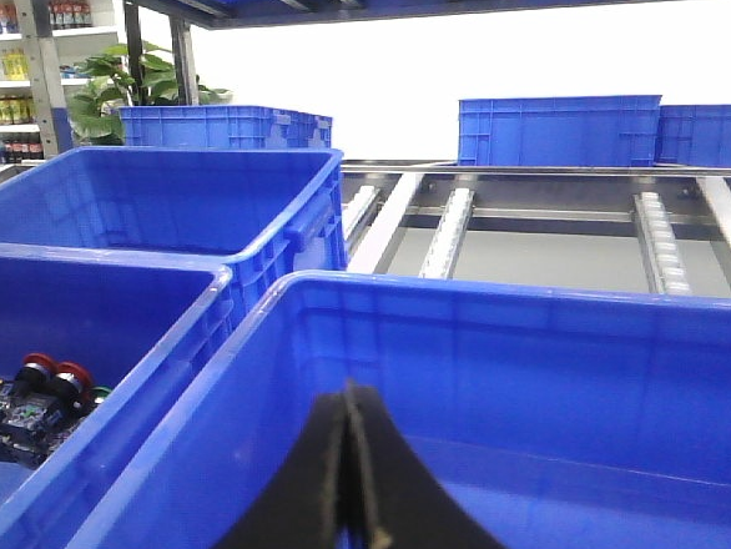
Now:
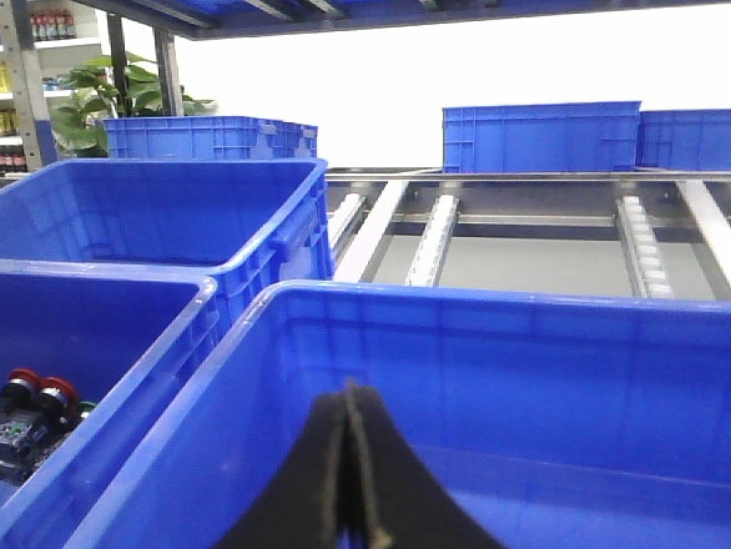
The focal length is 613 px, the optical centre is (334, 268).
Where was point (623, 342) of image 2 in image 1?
[641, 339]
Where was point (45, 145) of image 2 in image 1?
[61, 132]
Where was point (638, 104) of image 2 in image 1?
[658, 98]
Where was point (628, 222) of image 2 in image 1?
[646, 218]
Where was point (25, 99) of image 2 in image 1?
[42, 86]
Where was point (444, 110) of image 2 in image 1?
[461, 102]
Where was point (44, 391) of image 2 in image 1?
[59, 375]
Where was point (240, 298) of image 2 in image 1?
[254, 288]
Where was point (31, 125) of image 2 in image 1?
[48, 112]
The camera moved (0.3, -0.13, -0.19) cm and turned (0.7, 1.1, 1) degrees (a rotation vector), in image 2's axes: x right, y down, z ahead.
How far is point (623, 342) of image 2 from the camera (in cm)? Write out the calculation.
Match in image 1: (641, 339)
Lens distortion: small
Corrected for the turn = (641, 339) rotated by (-0.7, -1.1, -1) degrees = (628, 341)
Disparity in x = 628 - 623 = 5 px, too small to triangulate
Depth ≈ 44.8 cm
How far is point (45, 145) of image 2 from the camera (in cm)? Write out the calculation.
Match in image 1: (61, 132)
Lens distortion: small
Corrected for the turn = (61, 132) rotated by (-0.7, -1.1, -1) degrees = (45, 144)
Disparity in y = 144 - 145 = -1 px, too small to triangulate
Depth ≈ 161.6 cm
